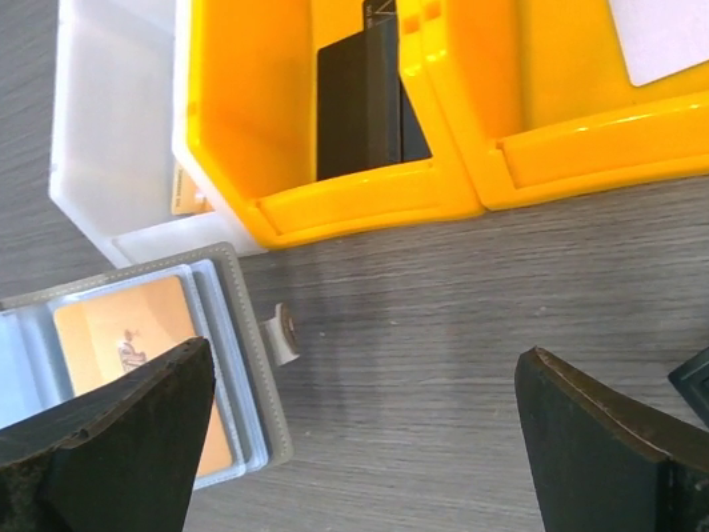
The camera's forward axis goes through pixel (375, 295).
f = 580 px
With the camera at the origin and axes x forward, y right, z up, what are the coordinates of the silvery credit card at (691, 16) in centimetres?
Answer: (21.8, 12.1, 10.7)
